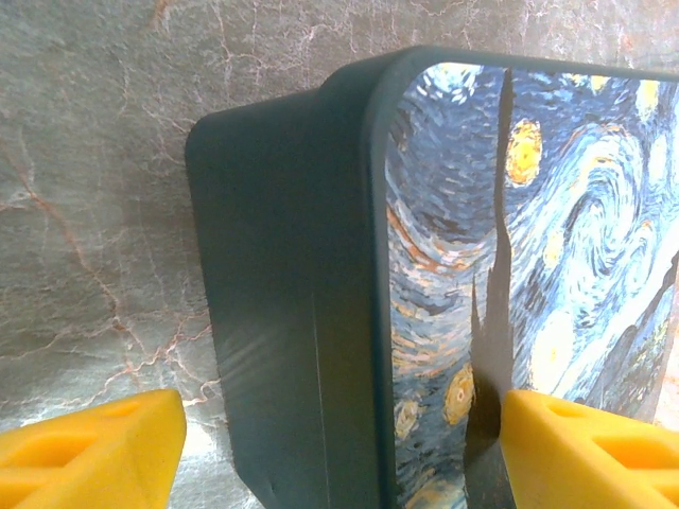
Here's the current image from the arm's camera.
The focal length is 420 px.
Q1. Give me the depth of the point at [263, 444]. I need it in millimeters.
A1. ~112 mm

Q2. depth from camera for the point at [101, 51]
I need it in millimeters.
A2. ~96 mm

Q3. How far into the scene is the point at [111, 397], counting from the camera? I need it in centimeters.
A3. ~11.0 cm

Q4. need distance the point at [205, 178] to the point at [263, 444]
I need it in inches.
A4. ~2.8 in

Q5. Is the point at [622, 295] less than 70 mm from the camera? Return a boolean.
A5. false

